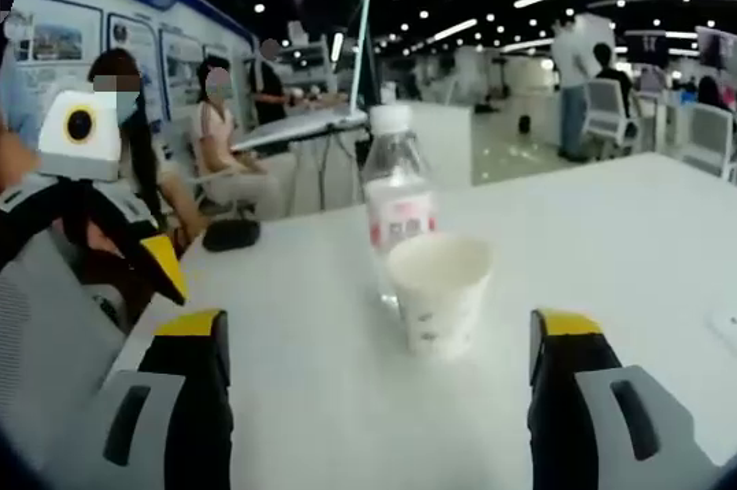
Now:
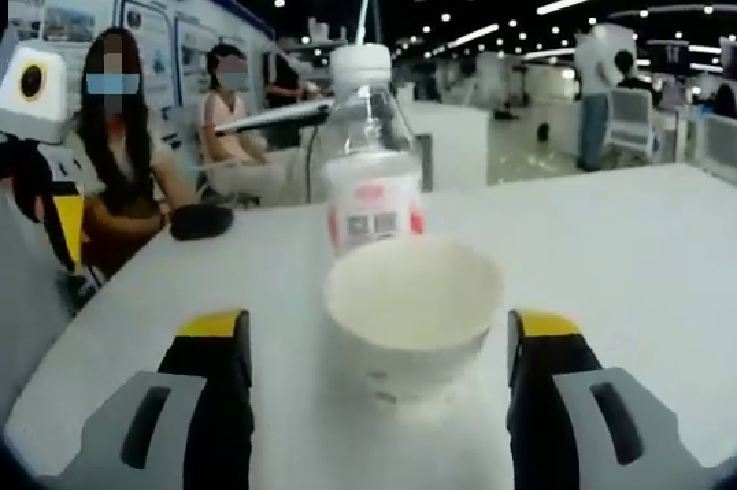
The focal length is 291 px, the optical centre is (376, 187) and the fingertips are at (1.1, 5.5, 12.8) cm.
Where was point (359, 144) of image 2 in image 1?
[394, 173]
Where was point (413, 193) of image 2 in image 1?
[430, 204]
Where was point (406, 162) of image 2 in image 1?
[427, 183]
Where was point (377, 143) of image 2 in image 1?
[407, 172]
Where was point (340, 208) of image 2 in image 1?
[383, 219]
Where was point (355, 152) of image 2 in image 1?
[391, 179]
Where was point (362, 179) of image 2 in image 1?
[397, 198]
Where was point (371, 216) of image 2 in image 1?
[404, 223]
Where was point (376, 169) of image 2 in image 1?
[407, 190]
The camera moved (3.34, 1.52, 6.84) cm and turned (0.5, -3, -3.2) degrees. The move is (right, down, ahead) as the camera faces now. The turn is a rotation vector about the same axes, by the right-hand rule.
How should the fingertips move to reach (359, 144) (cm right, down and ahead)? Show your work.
In image 1: (394, 173)
Lens distortion: small
Without the rotation = (394, 173) rotated by (-0.5, 3, 3.2) degrees = (410, 177)
Shift in x = 410 − 359 = 51 px
Pixels from centre = 410 − 376 = 34 px
Depth = (focal length × move right − pixels from centre × move ahead) ÷ shift = (291 × 3.34 − 34 × 6.84) ÷ 51 = (971.94 − 232.56) ÷ 51 = 739.38 ÷ 51 = 14.5 cm
Right of the camera = (x − centre x) × depth ÷ focal length = (359 − 376) × 14.5 ÷ 291 = -0.8 cm
Down from the camera = (y − centre y) × depth ÷ focal length = (144 − 187) × 14.5 ÷ 291 = -2.1 cm
From the fingertips = (right, down, depth) − fingertips = (-0.8, -2.1, 14.5) − (1.1, 5.5, 12.8) = (-1.9, -7.6, 1.7) cm
Between the fingers? no
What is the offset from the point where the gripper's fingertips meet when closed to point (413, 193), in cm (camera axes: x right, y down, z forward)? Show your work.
In image 1: (430, 204)
Lens distortion: small
Without the rotation = (430, 204) rotated by (-0.5, 3, 3.2) degrees = (445, 210)
Shift in x = 445 − 413 = 32 px
Pixels from centre = 445 − 376 = 69 px
Depth = (focal length × move right − pixels from centre × move ahead) ÷ shift = (291 × 3.34 − 69 × 6.84) ÷ 32 = (971.94 − 471.96) ÷ 32 = 499.98 ÷ 32 = 15.6 cm
Right of the camera = (x − centre x) × depth ÷ focal length = (413 − 376) × 15.6 ÷ 291 = 2.0 cm
Down from the camera = (y − centre y) × depth ÷ focal length = (193 − 187) × 15.6 ÷ 291 = 0.3 cm
From the fingertips = (right, down, depth) − fingertips = (2.0, 0.3, 15.6) − (1.1, 5.5, 12.8) = (0.9, -5.2, 2.8) cm
Between the fingers? no
